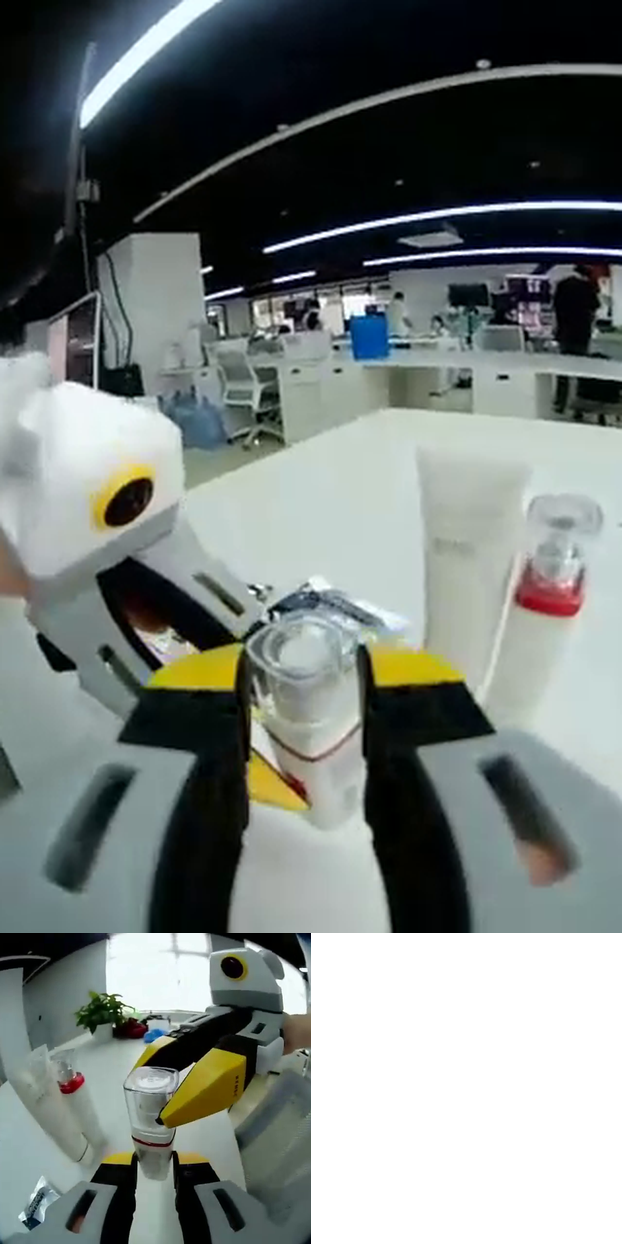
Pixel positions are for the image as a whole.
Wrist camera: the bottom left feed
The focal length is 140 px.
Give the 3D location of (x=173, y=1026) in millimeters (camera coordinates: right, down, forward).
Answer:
(181, -625, 1267)

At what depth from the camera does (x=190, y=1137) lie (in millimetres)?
232

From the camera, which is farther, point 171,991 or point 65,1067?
point 171,991

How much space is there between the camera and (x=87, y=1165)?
17.2 centimetres

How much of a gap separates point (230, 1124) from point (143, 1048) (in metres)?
0.545

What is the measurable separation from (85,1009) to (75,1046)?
289mm

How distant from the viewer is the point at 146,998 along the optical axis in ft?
6.000

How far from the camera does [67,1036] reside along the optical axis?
7.058 ft

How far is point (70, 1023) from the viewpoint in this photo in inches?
79.20

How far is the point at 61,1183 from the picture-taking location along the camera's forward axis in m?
0.141

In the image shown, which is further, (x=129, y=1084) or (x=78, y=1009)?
(x=78, y=1009)

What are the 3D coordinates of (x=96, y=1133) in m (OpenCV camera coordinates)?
(-0.095, 0.071, 0.198)

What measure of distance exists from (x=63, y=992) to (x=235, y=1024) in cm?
292.1

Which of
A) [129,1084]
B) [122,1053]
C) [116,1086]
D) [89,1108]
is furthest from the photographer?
[122,1053]

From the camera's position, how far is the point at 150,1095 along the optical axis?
0.207 feet

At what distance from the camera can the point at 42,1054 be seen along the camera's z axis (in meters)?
0.103

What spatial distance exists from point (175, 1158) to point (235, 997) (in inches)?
6.10
